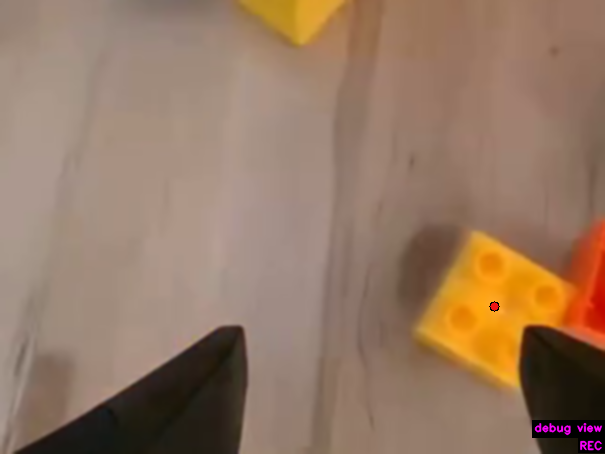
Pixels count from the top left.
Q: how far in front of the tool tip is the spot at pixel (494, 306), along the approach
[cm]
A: 4.8 cm
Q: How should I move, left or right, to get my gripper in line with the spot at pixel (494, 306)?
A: right
